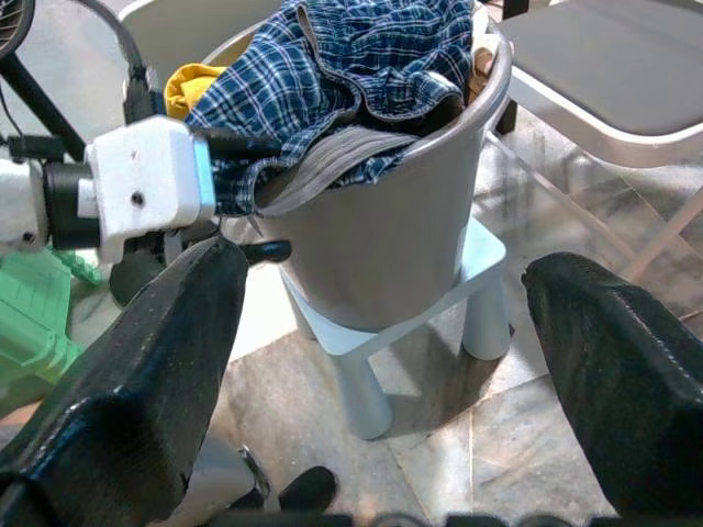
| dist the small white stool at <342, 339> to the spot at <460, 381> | 32.9cm. |
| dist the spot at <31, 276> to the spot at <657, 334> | 117.8cm. |
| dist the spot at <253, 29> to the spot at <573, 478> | 78.9cm. |
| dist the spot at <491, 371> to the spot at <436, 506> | 24.7cm. |
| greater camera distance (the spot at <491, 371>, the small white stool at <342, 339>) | The spot at <491, 371>. |
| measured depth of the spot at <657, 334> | 6.6cm. |
